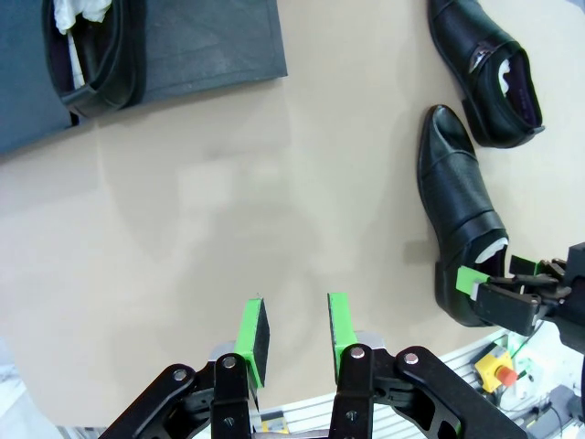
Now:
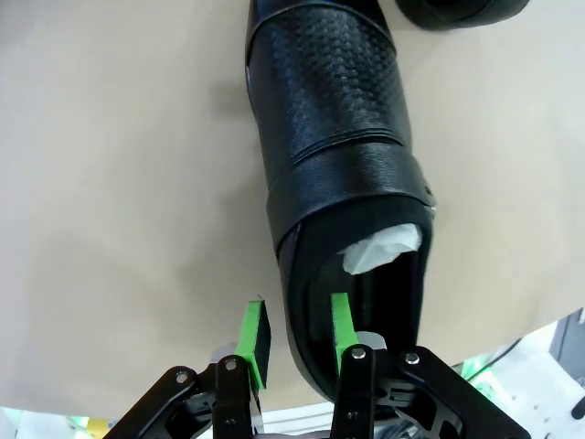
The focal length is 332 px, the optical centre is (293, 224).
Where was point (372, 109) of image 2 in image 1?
[482, 199]
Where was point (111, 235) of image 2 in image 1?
[350, 268]
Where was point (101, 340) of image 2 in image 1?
[331, 336]
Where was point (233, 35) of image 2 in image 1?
[408, 161]
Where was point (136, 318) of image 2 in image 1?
[357, 316]
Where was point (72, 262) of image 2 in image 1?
[322, 287]
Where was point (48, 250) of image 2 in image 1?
[306, 282]
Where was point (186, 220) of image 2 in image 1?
[390, 256]
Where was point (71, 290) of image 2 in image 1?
[318, 305]
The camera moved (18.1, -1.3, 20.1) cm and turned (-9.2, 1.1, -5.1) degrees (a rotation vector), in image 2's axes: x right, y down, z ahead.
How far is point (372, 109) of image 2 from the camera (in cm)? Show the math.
In image 1: (482, 199)
Lens distortion: too large to triangulate
Estimated depth ≈ 13.0 cm
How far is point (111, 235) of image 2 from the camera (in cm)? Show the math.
In image 1: (350, 268)
Lens distortion: too large to triangulate
Estimated depth ≈ 19.8 cm
